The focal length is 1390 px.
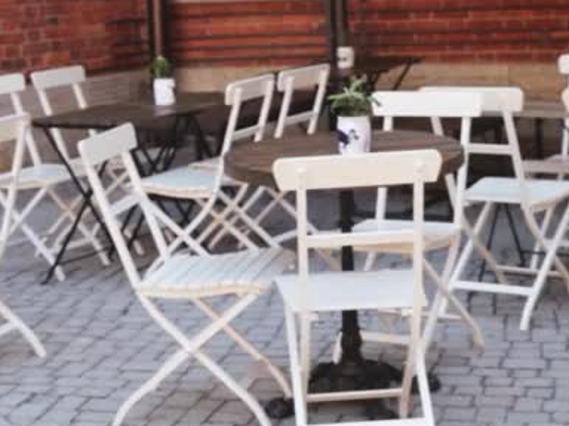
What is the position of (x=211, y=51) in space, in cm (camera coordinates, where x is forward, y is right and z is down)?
(1146, -61, -134)

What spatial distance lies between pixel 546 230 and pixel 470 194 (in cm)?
103

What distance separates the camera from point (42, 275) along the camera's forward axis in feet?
23.3

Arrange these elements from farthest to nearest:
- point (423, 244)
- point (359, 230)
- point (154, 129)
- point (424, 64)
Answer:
point (424, 64), point (154, 129), point (359, 230), point (423, 244)

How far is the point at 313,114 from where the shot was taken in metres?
7.22

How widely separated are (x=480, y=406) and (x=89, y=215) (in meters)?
3.88

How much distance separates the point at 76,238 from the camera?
312 inches

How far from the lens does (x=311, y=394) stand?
4.84m

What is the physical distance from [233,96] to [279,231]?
1.54 meters

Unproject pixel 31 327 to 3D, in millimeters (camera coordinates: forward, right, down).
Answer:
(6162, -1123, 511)

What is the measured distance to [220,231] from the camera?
7.46 metres

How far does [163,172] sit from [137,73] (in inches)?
169

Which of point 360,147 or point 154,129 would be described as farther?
point 154,129

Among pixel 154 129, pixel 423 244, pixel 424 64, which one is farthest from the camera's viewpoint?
pixel 424 64

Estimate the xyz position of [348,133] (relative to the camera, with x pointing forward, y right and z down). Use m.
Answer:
(4.82, 0.22, -0.28)

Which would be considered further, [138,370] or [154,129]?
[154,129]

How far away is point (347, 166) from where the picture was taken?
408 cm

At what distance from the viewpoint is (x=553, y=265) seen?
259 inches

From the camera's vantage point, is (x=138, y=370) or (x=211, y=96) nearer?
(x=138, y=370)

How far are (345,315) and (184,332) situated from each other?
128 centimetres

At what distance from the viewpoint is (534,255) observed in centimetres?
649

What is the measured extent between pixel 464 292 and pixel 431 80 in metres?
4.48

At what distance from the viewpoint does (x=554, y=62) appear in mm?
10122
